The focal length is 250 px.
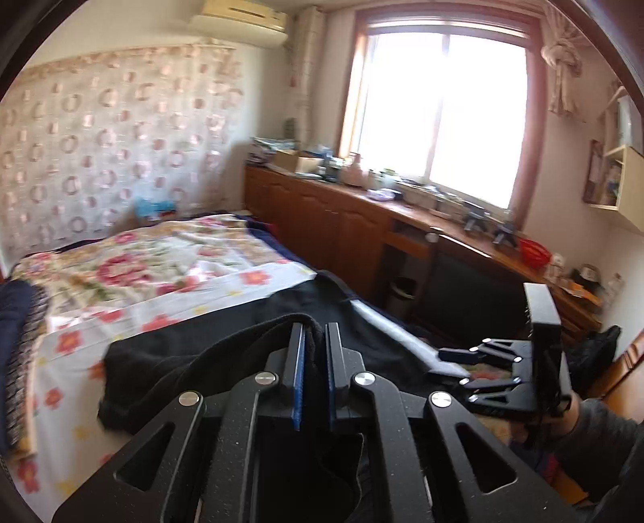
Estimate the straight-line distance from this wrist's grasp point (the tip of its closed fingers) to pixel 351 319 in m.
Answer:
0.248

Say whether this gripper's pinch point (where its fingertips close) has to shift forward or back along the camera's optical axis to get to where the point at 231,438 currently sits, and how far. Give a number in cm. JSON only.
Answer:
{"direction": "back", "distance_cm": 7.9}

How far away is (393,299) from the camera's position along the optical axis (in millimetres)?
1460

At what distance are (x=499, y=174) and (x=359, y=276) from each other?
112.2 centimetres

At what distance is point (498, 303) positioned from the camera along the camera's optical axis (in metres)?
0.603

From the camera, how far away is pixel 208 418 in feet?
0.202

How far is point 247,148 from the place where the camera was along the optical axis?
6.375 feet

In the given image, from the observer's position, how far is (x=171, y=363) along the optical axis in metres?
0.230

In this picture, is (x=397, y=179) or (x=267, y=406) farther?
(x=397, y=179)

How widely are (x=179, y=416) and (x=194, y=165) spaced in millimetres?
2063

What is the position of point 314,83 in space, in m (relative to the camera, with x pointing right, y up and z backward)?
(-0.005, 1.597, -1.676)

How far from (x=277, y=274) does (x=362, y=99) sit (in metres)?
1.784

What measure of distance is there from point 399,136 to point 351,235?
845 mm

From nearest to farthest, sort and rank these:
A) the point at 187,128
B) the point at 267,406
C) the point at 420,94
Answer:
the point at 267,406 < the point at 420,94 < the point at 187,128

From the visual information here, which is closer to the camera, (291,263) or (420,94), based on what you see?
(291,263)

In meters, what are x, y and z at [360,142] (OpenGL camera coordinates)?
(0.351, 0.994, -1.722)

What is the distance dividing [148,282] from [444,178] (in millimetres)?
1718

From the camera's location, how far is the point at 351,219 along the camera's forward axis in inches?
55.34

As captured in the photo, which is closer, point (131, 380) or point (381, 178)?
point (131, 380)

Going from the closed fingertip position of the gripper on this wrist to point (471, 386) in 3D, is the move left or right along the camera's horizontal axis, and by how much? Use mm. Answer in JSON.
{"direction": "right", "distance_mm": 153}

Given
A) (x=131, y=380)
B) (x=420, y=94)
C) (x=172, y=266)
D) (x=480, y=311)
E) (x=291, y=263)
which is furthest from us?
(x=420, y=94)

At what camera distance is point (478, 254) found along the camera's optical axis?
0.615 m

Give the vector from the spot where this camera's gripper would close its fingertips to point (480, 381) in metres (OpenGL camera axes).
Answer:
(0.164, -0.075, -0.058)

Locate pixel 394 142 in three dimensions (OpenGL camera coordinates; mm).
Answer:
(563, 919, -1547)

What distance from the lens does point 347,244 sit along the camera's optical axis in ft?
4.845

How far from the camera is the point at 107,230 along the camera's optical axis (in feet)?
4.513

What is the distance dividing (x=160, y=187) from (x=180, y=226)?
0.712m
